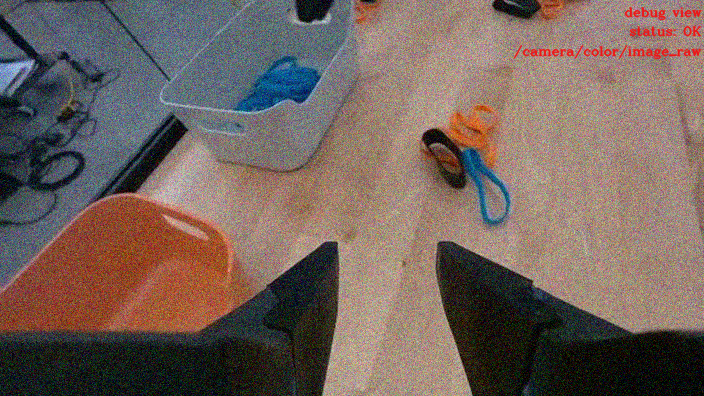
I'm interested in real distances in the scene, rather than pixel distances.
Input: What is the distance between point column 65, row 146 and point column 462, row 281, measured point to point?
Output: about 102.4 inches
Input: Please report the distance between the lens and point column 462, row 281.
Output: about 3.4 inches
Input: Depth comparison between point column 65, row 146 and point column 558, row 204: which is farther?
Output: point column 65, row 146
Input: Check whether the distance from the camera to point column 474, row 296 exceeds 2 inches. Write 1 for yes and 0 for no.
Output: 1
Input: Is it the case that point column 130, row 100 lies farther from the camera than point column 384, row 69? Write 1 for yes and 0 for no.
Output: 1
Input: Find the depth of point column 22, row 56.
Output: about 100.8 inches
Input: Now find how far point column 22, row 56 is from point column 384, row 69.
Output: about 132.5 inches
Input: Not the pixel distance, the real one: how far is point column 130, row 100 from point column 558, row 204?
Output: about 100.7 inches
